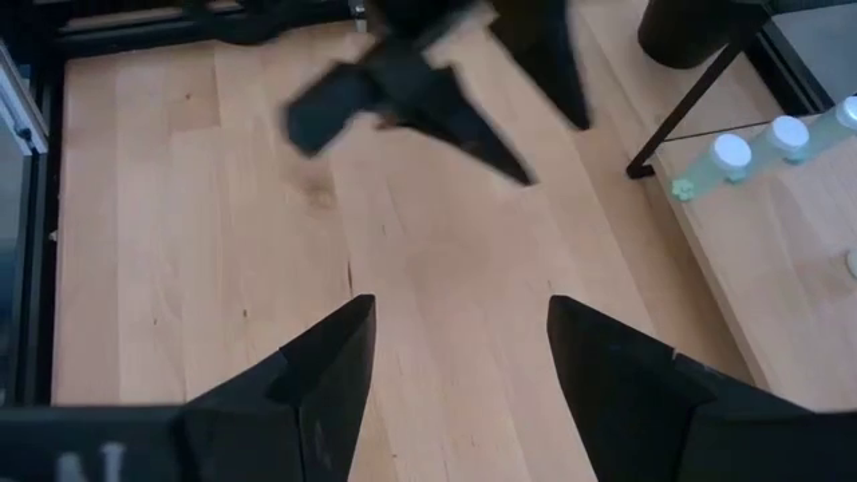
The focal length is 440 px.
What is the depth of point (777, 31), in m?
0.470
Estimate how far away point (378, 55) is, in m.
0.171
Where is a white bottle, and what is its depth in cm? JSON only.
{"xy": [721, 162], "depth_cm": 30.7}
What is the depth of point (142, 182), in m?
0.391
